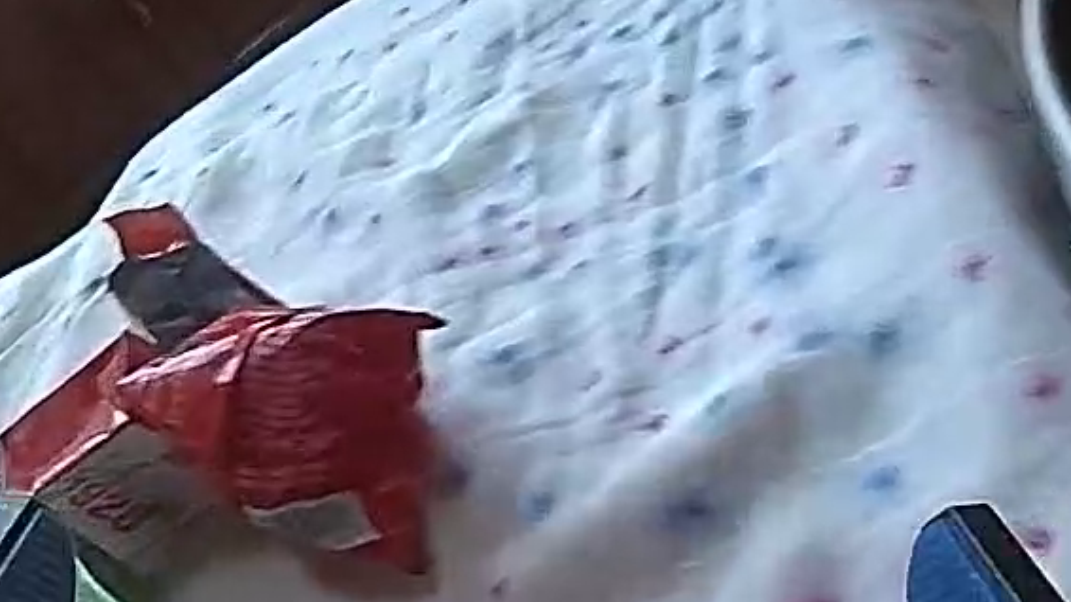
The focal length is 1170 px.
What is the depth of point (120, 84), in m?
1.629
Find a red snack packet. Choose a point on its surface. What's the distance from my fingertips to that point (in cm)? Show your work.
Where the fingertips would meet: pixel (489, 510), depth ~ 12.9 cm
Red snack packet: pixel (292, 407), depth ~ 26.6 cm
Forward = object depth - fingertip depth = 26.6 - 12.9 = 13.7 cm
Right of the fingertips ~ -4.4 cm
Down from the fingertips ~ 1.4 cm
Distance = sqrt(forward**2 + right**2 + down**2) = sqrt(13.7**2 + (-4.4)**2 + 1.4**2) = 14.5 cm
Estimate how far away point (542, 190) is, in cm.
34.3
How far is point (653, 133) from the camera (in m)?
0.331
